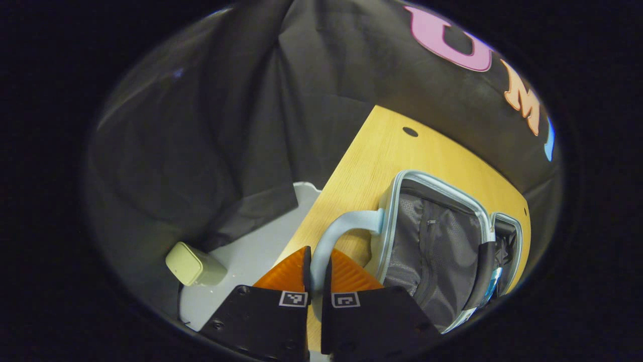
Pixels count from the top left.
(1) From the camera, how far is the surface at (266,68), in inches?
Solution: 14.3 in.
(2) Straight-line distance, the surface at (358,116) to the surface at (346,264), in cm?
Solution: 59.7 cm.
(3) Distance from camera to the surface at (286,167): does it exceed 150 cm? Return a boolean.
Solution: False
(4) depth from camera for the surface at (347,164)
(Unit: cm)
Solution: 29.9 cm.
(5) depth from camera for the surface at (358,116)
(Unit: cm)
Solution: 56.1 cm.
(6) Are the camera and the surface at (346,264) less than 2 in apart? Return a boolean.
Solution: False
